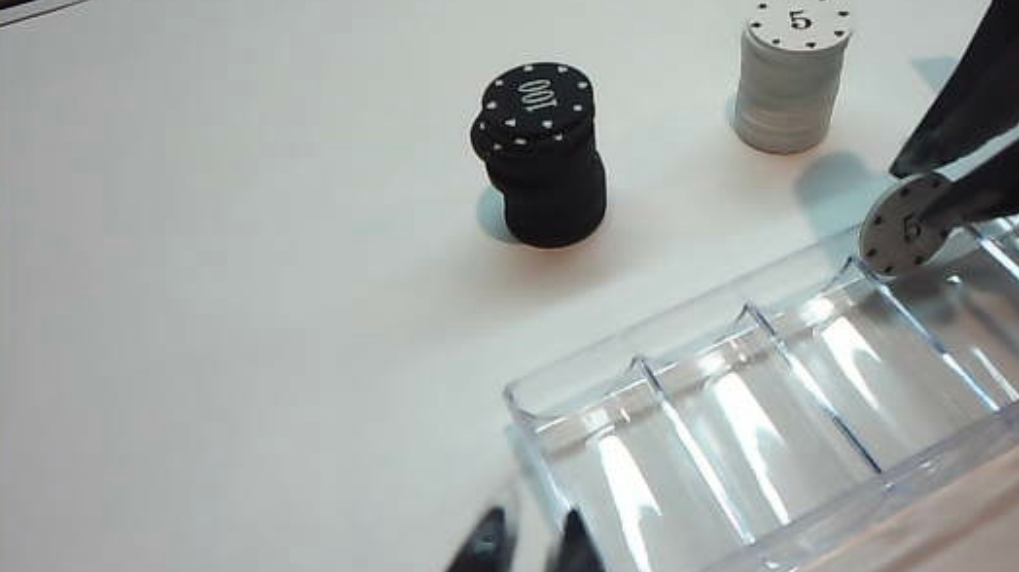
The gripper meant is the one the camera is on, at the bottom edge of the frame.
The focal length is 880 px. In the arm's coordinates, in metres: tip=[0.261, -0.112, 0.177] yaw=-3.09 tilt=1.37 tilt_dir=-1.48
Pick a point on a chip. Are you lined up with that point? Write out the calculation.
Chip: pixel (911, 234)
Spot straight below the gripper: below the picture
Error right in the picture ≈ 0.084 m
Error up in the picture ≈ 0.160 m
Picture right, in the arm's axes = (cos(yaw), sin(yaw)) = (cos(-3.09), sin(-3.09)) = (-0.999, -0.052)
Picture up, in the arm's axes = (-sin(yaw), cos(yaw)) = (0.052, -0.999)
Move = error right × picture right + error up × picture up = 0.084 × (-0.999, -0.052) + 0.160 × (0.052, -0.999) = (-0.076, -0.164) m
New position = tip + move = (0.261, -0.112) + (-0.076, -0.164) = (0.185, -0.276) m
Distance to move = √((-0.076)² + (-0.164)²) = 0.181 m
Lined up (within 0.02 m)? 0.181 ≥ 0.02, so no
